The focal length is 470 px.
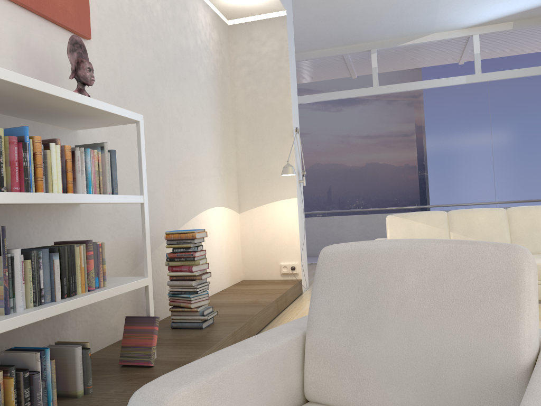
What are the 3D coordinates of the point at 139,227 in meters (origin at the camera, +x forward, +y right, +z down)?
(3.43, -0.96, 0.18)

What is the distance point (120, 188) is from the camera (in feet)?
10.6

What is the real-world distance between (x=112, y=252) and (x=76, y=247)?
94 centimetres

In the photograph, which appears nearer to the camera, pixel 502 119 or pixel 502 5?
pixel 502 5

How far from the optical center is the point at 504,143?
7.11 meters

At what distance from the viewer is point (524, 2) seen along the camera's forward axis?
6.36 meters

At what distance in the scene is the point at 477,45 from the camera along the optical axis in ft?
23.6

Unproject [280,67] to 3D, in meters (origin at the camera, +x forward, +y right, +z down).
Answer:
(5.38, 0.11, -1.55)

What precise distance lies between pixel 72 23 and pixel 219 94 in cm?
243

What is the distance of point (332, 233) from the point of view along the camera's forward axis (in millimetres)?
8926

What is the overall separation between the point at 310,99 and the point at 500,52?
11.5 feet

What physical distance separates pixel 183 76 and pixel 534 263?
3.64 meters

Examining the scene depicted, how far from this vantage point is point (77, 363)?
7.03ft

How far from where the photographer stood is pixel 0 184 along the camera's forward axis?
179cm

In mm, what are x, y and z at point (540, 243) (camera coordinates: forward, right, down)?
(4635, 2668, 405)

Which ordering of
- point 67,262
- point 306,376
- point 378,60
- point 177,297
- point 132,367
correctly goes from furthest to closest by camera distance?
1. point 378,60
2. point 177,297
3. point 132,367
4. point 67,262
5. point 306,376

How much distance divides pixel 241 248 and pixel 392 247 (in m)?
4.19

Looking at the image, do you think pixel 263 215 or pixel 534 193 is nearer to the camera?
pixel 263 215

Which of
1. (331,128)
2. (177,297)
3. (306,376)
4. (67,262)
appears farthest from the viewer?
(331,128)

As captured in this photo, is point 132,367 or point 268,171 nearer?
point 132,367

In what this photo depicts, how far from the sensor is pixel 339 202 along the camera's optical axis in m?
13.0

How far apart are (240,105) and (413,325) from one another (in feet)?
14.9

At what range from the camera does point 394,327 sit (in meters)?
1.30
